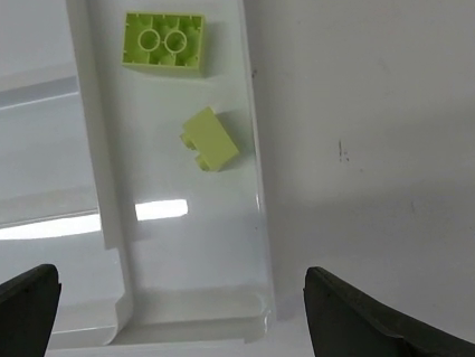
[INFO] TCP advance needed to reach the lime green brick located at (205, 135): 11.4 cm
[INFO] the lime green brick located at (205, 135) horizontal offset from tool tip: 1.0 cm to the right
